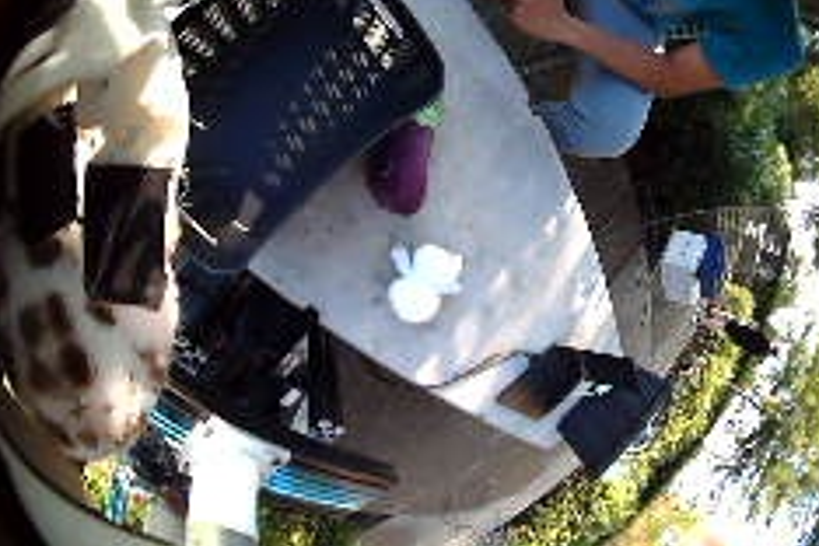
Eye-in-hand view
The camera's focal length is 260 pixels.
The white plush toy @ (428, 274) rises 7.7 centimetres from the tabletop.
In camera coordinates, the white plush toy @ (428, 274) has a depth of 42.5 centimetres.
